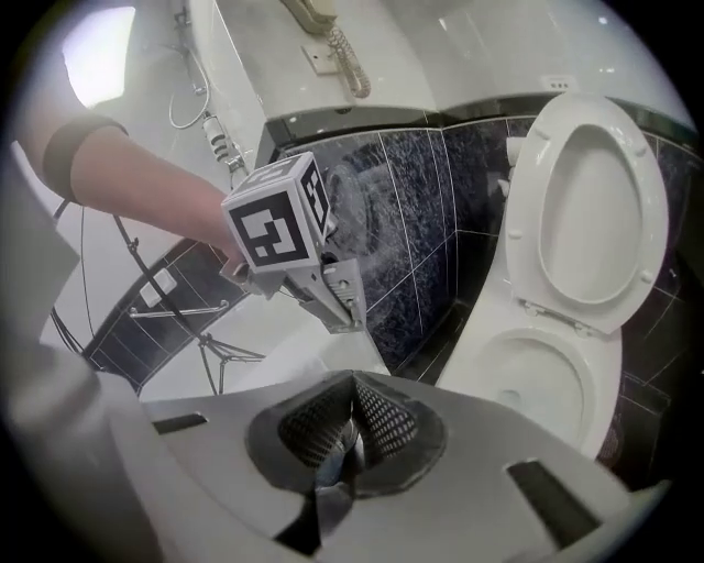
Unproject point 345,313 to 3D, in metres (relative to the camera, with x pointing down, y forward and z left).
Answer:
(0.039, 0.211, 0.010)

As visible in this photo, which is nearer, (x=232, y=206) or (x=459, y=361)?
(x=232, y=206)

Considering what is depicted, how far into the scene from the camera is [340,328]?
228mm

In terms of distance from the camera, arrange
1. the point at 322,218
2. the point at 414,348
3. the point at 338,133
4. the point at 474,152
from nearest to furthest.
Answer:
the point at 322,218
the point at 338,133
the point at 474,152
the point at 414,348

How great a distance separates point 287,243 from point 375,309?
38.0 cm

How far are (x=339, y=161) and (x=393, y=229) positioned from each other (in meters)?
0.210

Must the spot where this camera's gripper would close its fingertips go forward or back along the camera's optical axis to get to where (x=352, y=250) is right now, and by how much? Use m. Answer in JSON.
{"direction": "forward", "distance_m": 0.254}

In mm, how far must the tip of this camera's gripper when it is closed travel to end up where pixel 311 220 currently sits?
103

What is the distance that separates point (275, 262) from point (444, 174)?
2.107 feet

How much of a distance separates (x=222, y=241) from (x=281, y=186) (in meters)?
0.113

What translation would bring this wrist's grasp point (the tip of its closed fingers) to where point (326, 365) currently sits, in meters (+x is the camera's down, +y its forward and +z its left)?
(0.181, 0.337, 0.072)

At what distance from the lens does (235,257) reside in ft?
0.557

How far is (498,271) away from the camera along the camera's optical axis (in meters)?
0.404

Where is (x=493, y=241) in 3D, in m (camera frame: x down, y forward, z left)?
(-0.165, 0.527, -0.542)

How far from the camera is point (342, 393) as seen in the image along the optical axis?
9.3cm

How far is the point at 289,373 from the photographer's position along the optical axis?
0.413m

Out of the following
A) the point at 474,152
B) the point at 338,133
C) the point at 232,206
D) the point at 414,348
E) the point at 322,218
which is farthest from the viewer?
the point at 414,348

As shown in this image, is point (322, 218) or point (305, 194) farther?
point (322, 218)

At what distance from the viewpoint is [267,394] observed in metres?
0.064

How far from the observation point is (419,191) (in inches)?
16.97

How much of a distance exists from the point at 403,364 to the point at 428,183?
2.337 feet

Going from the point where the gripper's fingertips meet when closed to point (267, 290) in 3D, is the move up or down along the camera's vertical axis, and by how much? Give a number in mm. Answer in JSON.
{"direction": "up", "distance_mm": 46}

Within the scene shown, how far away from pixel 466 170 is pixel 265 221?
0.675m

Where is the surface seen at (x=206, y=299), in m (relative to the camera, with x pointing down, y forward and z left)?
(0.091, 0.767, 0.843)

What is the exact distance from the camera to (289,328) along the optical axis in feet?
1.964

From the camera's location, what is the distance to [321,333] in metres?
0.484

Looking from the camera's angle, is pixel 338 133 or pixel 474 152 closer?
pixel 338 133
